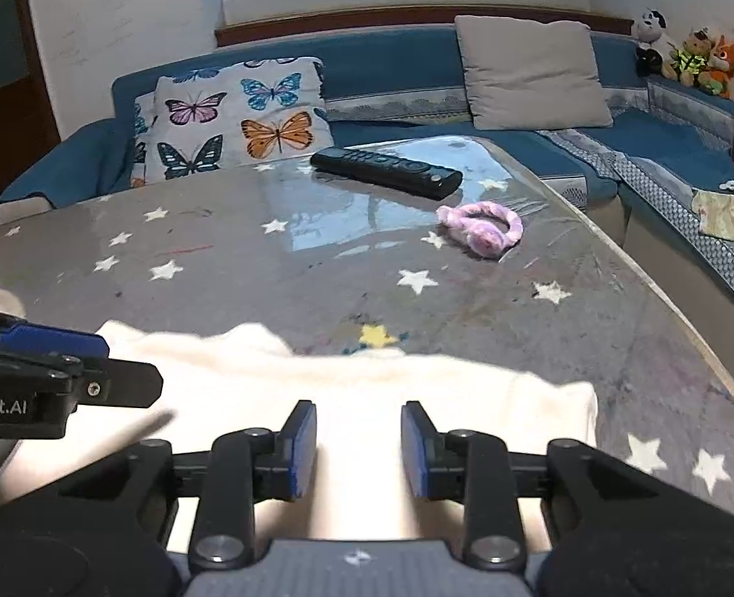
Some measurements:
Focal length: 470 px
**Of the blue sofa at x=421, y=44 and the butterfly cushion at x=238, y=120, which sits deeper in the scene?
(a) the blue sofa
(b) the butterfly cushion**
(a) the blue sofa

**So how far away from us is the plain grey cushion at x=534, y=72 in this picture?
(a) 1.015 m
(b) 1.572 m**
(b) 1.572 m

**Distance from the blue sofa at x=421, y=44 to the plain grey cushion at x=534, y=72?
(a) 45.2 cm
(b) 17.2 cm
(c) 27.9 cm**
(a) 45.2 cm

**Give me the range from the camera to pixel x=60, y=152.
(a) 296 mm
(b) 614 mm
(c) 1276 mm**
(c) 1276 mm

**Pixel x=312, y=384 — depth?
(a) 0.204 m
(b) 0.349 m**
(a) 0.204 m

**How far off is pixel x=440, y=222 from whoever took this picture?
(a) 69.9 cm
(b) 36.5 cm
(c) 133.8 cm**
(b) 36.5 cm

